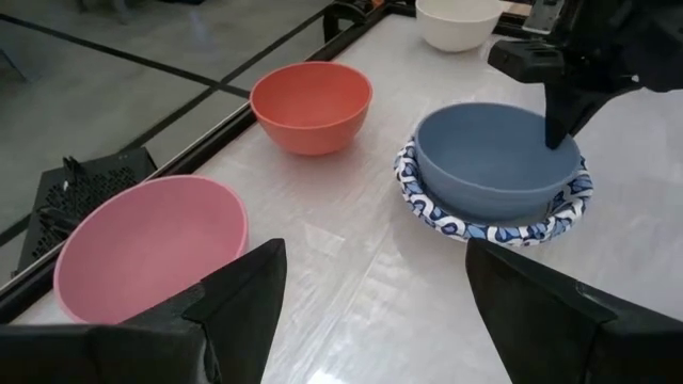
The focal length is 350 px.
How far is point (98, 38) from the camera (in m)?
2.883
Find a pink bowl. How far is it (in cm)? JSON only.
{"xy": [162, 235], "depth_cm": 33.7}
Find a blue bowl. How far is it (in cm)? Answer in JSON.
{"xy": [494, 174], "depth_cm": 38.1}
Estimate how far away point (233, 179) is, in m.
0.422
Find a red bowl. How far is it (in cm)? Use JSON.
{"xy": [310, 99], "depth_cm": 49.0}
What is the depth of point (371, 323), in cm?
30.3
